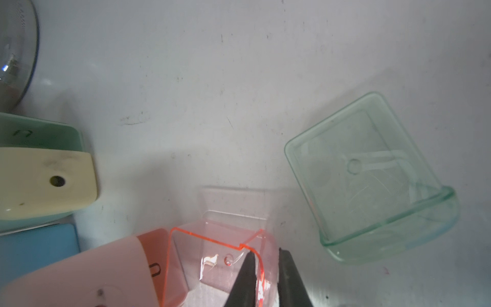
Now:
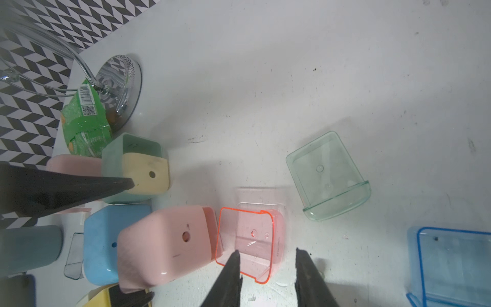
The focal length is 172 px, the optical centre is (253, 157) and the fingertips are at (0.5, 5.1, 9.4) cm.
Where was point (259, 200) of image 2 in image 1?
[240, 213]
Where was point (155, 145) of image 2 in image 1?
[68, 131]
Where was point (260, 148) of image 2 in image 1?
[236, 130]
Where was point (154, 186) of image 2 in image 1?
[65, 200]
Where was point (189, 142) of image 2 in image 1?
[123, 124]
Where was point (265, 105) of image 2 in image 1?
[240, 58]
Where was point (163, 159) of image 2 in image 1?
[81, 154]
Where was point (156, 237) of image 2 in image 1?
out of view
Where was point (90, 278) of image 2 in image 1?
out of view
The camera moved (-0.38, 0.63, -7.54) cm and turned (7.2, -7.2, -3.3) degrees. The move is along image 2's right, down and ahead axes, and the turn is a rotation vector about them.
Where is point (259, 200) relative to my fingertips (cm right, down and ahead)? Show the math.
In image 1: (240, 213)
Lens distortion: small
Corrected for the turn = (240, 213) rotated by (-7.2, 7.2, 3.3) degrees = (258, 238)
Parallax in y = 238 - 200 = 38 px
Pixels from centre = 238 - 157 = 81 px
Depth = (focal length * move down - pixels from centre * move ahead) / parallax = (172 * 0.63 - 81 * (-7.54)) / 38 = (108.36 - (-610.74)) / 38 = 719.1 / 38 = 18.9 cm
Right of the camera: about 0.7 cm
Down from the camera: about 4.4 cm
Offset = (right, down, depth) - fingertips = (0.7, 4.4, 18.9) - (0.5, 5.1, 9.4) = (0.2, -0.7, 9.5) cm
If I closed now, would that point be between the fingertips? no
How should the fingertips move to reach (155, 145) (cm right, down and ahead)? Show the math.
In image 1: (68, 131)
Lens distortion: small
Corrected for the turn = (68, 131) rotated by (-7.2, 7.2, 3.3) degrees = (112, 146)
Parallax in x = 112 - 155 = -43 px
Pixels from centre = 112 - 253 = -141 px
Depth = (focal length * move right - pixels from centre * move ahead) / parallax = (172 * (-0.38) - (-141) * (-7.54)) / (-43) = (-65.36 - 1063.14) / (-43) = -1128.5 / (-43) = 26.2 cm
Right of the camera: about -15.1 cm
Down from the camera: about -1.8 cm
Offset = (right, down, depth) - fingertips = (-15.1, -1.8, 26.2) - (0.5, 5.1, 9.4) = (-15.6, -6.9, 16.8) cm
If I closed now, would that point be between the fingertips? no
